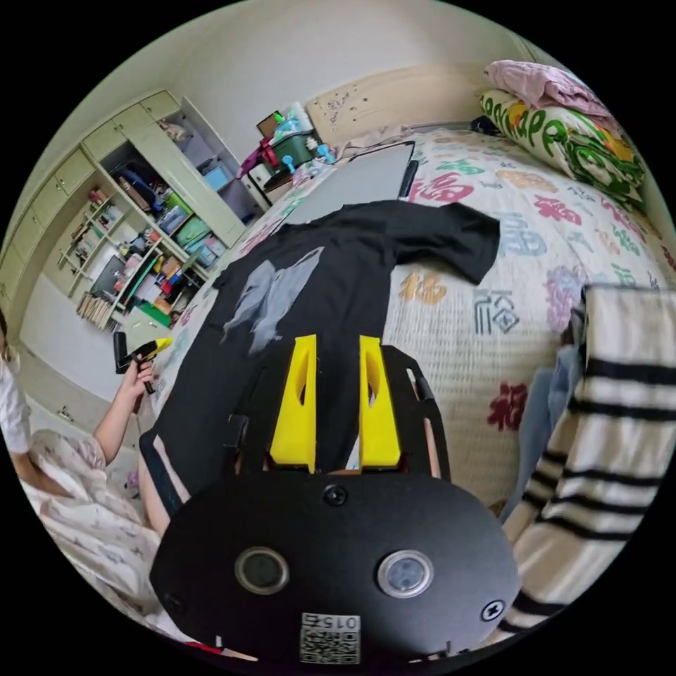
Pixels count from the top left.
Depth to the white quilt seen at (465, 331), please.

28.2 centimetres

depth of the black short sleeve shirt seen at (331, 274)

45.1 centimetres

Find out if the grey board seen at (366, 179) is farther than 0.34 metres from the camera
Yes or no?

yes

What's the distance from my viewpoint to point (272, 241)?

76.0 centimetres

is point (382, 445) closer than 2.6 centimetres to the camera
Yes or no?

no

